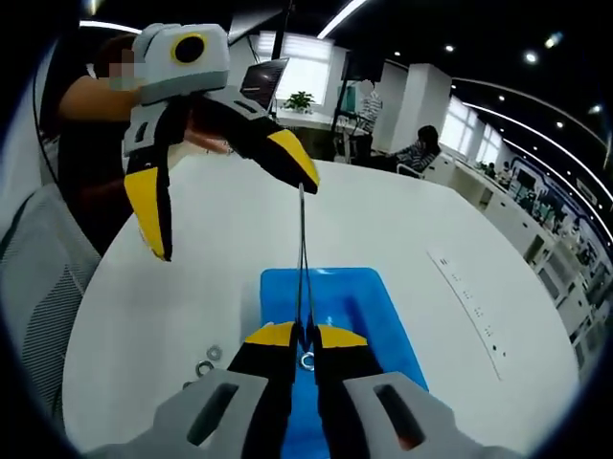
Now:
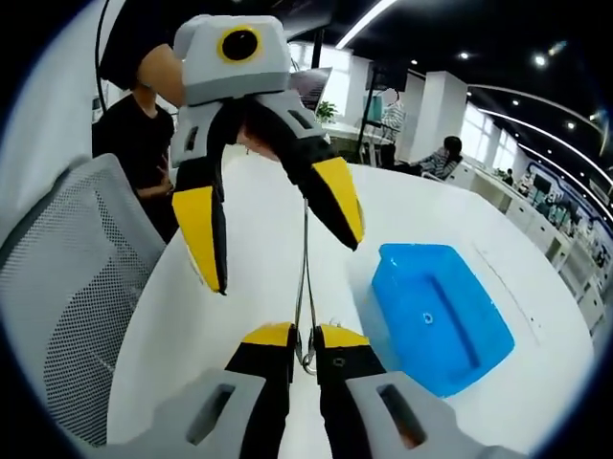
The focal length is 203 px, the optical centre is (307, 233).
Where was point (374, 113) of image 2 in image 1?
[348, 103]
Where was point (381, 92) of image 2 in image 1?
[356, 82]
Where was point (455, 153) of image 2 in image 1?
[432, 145]
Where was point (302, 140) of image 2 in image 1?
moved
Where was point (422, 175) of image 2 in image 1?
[397, 168]
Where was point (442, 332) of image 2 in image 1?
hidden
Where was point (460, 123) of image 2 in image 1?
[443, 116]
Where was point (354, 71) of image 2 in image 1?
[334, 61]
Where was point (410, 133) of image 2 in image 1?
[391, 124]
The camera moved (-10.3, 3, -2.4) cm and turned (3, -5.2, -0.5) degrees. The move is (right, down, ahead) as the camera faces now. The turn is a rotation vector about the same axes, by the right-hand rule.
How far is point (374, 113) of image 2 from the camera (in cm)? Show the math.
In image 1: (348, 103)
Lens distortion: too large to triangulate
Depth: about 149.9 cm
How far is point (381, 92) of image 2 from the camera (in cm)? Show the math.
In image 1: (356, 82)
Lens distortion: too large to triangulate
Depth: about 143.3 cm
